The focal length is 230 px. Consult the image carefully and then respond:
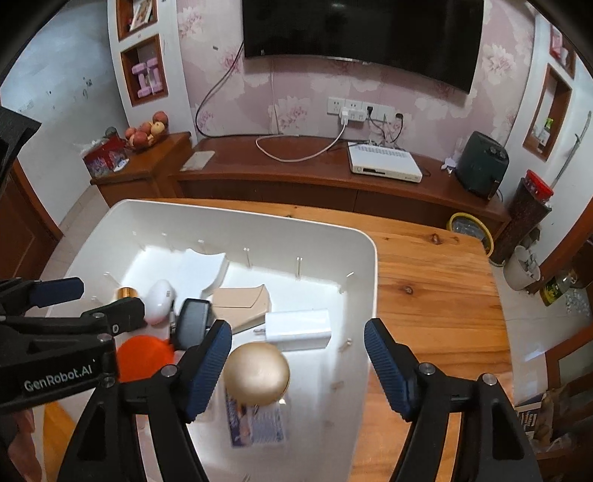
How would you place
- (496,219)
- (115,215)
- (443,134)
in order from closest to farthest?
(115,215) < (496,219) < (443,134)

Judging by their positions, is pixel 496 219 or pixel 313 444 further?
pixel 496 219

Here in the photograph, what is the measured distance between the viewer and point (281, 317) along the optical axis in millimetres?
187

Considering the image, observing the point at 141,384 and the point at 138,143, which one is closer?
the point at 141,384

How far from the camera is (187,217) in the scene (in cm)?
23.3

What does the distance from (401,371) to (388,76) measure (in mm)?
1194

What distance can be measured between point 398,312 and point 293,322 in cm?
13.1

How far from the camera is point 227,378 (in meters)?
0.150

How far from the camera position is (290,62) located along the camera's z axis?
0.852 meters

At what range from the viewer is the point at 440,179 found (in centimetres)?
95.3

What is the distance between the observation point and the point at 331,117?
105.7 centimetres

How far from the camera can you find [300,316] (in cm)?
18.8

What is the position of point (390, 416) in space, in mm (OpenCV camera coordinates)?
(92, 167, 163)

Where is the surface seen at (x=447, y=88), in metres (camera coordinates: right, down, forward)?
(0.731, -0.777, 0.779)

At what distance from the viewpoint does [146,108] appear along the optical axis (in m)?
0.934

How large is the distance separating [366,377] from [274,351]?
77 mm

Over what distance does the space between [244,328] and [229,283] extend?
0.207 feet

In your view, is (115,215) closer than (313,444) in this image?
No

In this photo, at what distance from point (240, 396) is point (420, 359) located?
18.6cm

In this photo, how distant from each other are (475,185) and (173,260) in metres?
1.244

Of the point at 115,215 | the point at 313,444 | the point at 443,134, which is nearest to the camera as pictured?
the point at 313,444

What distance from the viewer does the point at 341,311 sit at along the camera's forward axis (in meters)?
0.236

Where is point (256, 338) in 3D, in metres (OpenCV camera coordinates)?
(-0.041, 0.097, 0.217)
